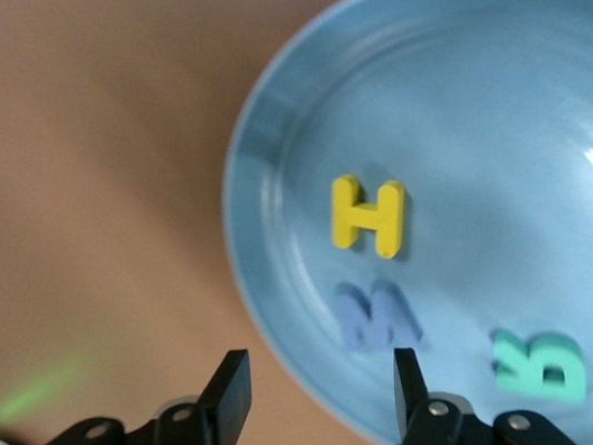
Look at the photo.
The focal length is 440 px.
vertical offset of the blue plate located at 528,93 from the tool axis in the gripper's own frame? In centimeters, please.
10.0 cm up
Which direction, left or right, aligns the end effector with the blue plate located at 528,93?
right
